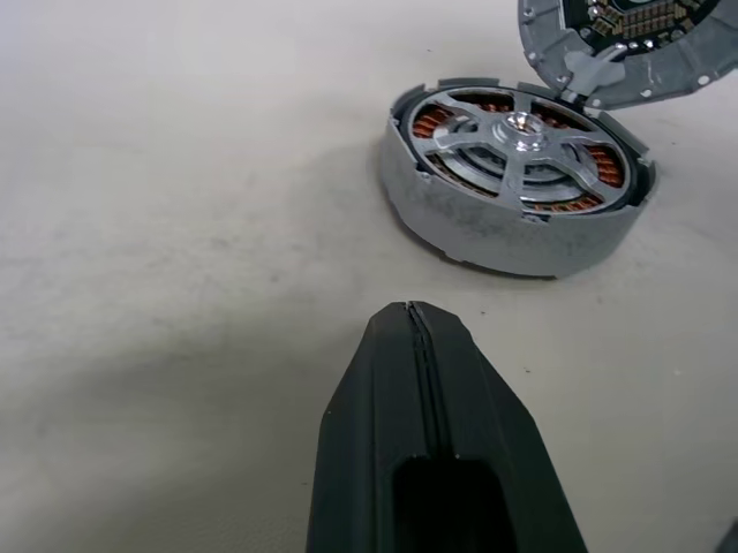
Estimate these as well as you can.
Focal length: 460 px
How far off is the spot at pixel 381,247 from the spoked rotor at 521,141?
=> 6.6 cm
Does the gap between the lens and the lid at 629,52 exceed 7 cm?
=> Yes.
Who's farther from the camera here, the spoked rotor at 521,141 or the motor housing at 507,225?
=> the spoked rotor
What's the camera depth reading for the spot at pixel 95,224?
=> It's roughly 15.7 cm from the lens.
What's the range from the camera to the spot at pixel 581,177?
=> Approximately 15.5 cm.
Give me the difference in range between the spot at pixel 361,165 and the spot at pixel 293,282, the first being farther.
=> My estimate is 4.7 cm.
